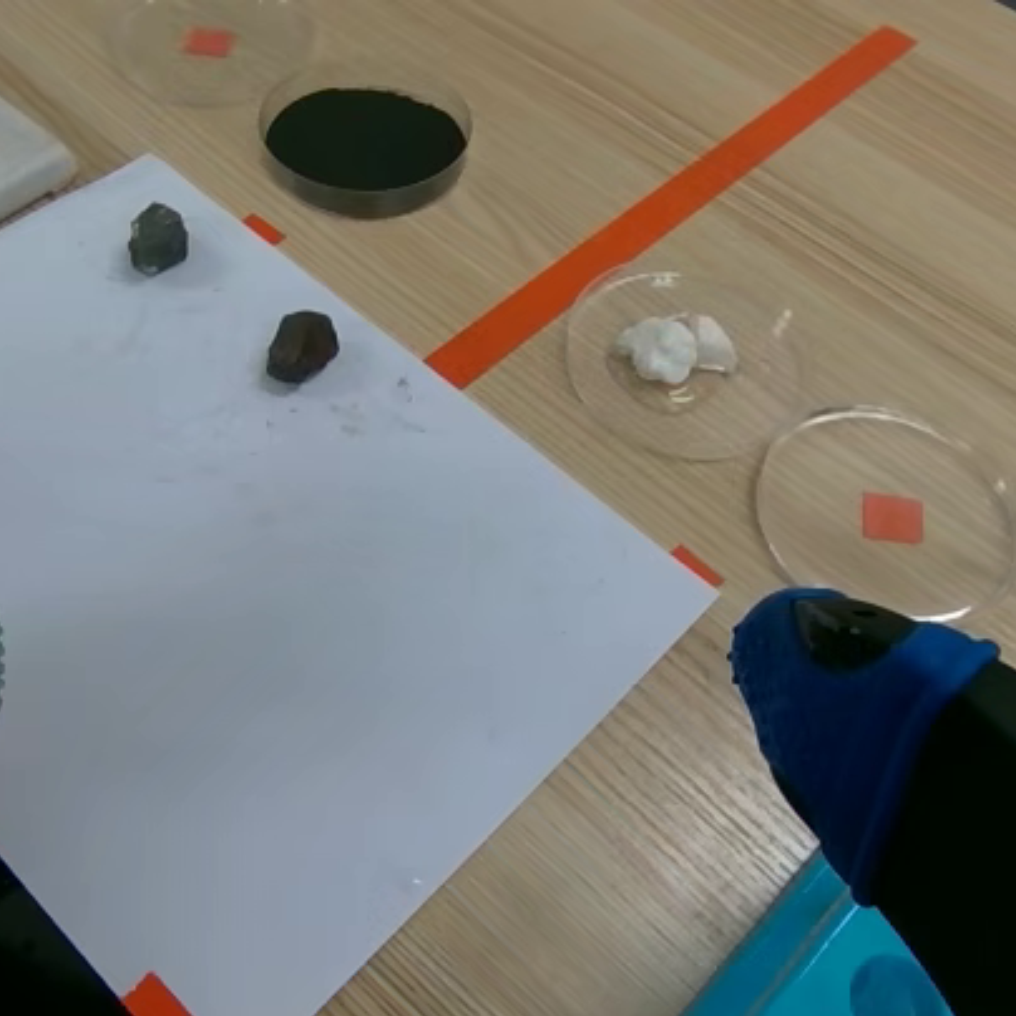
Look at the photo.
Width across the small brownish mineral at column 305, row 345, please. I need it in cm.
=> 2.4 cm
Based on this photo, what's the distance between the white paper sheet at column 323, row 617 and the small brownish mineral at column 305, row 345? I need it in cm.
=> 10.0 cm
